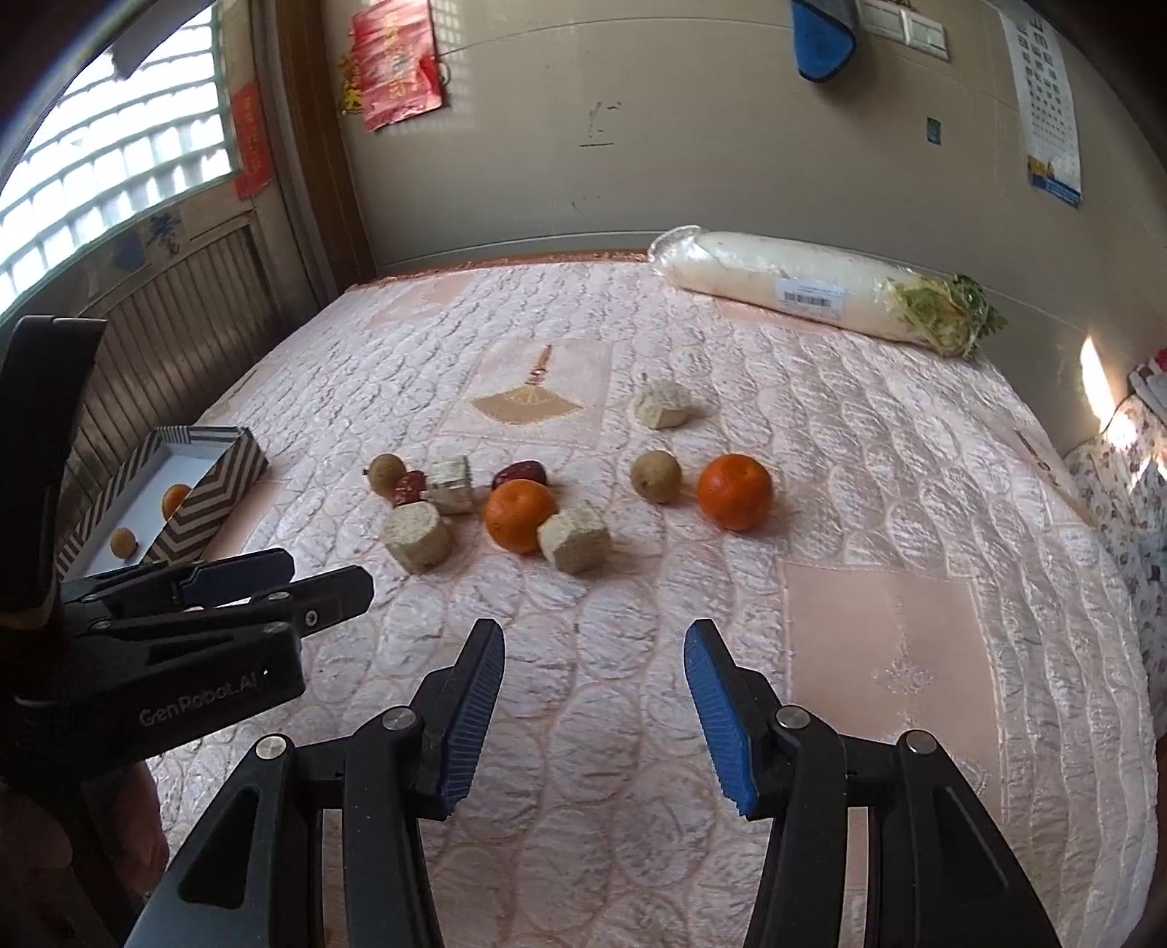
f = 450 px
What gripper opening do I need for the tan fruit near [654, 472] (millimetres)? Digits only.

23

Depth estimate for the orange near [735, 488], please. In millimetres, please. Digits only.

180

